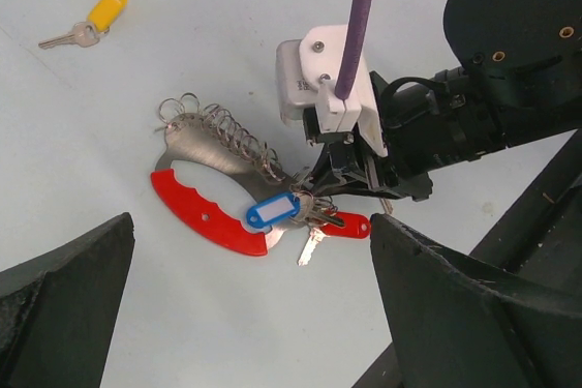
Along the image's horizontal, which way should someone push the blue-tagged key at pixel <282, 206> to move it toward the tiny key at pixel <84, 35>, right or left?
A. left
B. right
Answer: A.
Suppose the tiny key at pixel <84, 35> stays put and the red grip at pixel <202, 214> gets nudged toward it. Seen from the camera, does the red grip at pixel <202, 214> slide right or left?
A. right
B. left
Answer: B.
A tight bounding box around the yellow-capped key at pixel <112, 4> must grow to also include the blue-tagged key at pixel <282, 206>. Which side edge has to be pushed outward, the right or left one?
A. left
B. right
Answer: B.
